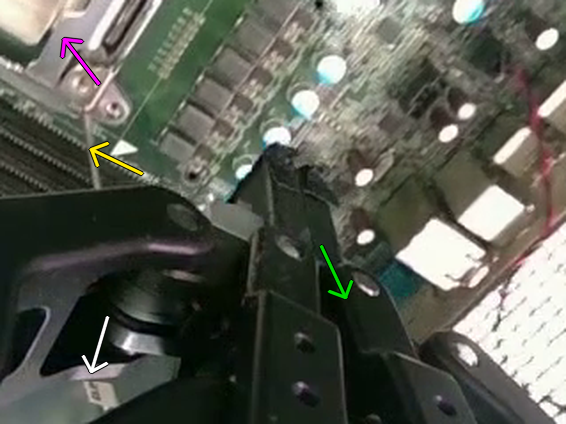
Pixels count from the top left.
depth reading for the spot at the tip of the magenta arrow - 19 cm.
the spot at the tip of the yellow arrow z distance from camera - 22 cm.
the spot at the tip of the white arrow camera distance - 10 cm.
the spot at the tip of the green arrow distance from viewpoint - 12 cm.
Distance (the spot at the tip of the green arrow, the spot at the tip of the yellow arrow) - 13 cm.
